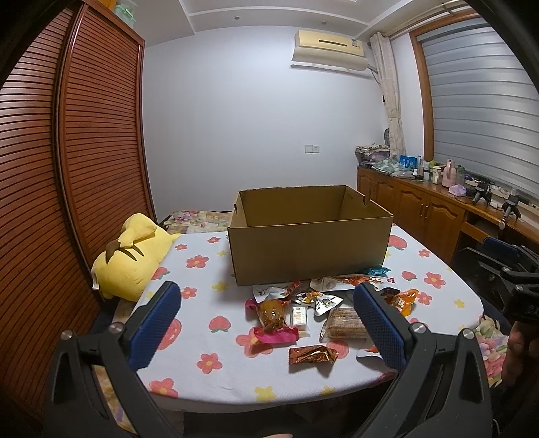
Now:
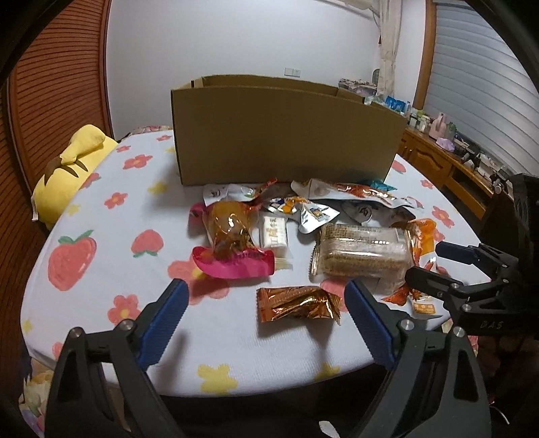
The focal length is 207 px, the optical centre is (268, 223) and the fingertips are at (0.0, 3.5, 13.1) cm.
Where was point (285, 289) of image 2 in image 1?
[304, 347]
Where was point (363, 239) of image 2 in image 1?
[352, 316]
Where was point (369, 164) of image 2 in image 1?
[367, 257]
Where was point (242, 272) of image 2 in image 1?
[280, 340]
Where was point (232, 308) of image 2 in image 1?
[275, 358]
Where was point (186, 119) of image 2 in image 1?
[240, 247]
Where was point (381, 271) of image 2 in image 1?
[364, 334]
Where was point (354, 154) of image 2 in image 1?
[354, 254]
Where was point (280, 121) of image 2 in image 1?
[300, 244]
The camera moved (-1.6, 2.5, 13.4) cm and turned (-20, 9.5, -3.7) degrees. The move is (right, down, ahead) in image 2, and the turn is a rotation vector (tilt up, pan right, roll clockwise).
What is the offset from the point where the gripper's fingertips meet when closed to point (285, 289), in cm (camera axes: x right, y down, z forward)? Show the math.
Match in image 1: (304, 347)
Lens distortion: too large to triangulate
Estimated depth ≈ 14.7 cm
Right of the camera = (x - centre x) * depth / focal length = (285 - 268) * 14.7 / 207 = 1.2 cm
Down from the camera = (y - centre y) * depth / focal length = (289 - 223) * 14.7 / 207 = 4.7 cm
From the fingertips = (right, down, depth) - fingertips = (1.2, 4.7, 14.7) - (0.0, 3.5, 13.1) = (1.2, 1.2, 1.6) cm
Is that point where the fingertips would close? maybe
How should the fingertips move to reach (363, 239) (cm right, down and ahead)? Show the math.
Match in image 1: (352, 316)
Lens distortion: too large to triangulate
Estimated depth ≈ 17.1 cm
Right of the camera ≈ 8.6 cm
Down from the camera ≈ 1.4 cm
From the fingertips = (right, down, depth) - fingertips = (8.6, 1.4, 17.1) - (0.0, 3.5, 13.1) = (8.6, -2.1, 4.0) cm
Is that point where the fingertips would close? no
